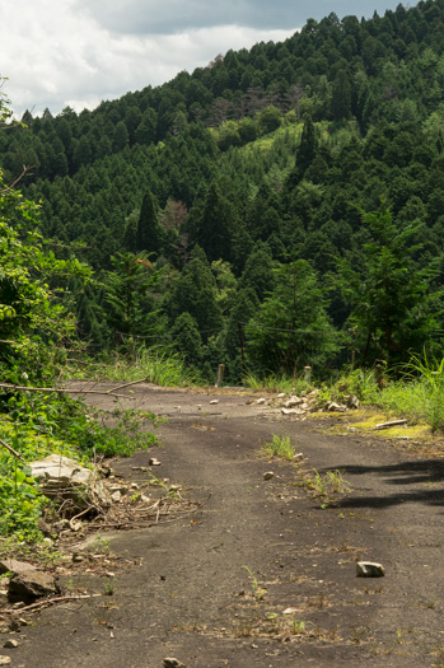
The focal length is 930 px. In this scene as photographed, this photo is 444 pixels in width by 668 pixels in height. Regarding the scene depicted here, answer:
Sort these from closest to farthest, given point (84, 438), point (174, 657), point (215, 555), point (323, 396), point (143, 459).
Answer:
point (174, 657)
point (215, 555)
point (84, 438)
point (143, 459)
point (323, 396)

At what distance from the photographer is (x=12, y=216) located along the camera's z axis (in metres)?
11.8

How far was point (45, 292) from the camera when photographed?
1061 cm

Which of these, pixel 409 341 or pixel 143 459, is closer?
pixel 143 459

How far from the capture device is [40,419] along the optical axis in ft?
31.5

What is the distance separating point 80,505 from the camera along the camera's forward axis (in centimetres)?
831

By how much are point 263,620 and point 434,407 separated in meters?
9.65

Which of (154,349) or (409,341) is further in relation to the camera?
(154,349)

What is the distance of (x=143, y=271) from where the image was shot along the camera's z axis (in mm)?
41860

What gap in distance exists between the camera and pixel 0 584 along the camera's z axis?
20.0 feet

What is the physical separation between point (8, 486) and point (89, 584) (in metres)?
1.19

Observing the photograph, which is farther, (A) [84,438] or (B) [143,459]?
(B) [143,459]

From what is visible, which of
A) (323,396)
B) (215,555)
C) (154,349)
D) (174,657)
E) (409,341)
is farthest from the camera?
(154,349)

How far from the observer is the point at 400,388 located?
18572 millimetres

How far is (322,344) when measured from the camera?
94.7 feet

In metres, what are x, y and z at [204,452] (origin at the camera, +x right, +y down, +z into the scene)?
(-0.25, 1.68, 13.05)

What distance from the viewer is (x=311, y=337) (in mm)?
28895

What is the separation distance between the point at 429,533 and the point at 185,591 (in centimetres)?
249

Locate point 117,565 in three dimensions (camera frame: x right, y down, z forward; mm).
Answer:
(-777, 1725, 6838)

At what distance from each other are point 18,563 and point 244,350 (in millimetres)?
28032

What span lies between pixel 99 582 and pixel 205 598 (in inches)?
35.7

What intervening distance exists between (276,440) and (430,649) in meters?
8.16

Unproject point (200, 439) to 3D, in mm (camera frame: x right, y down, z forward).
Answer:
(-340, 1665, 14529)
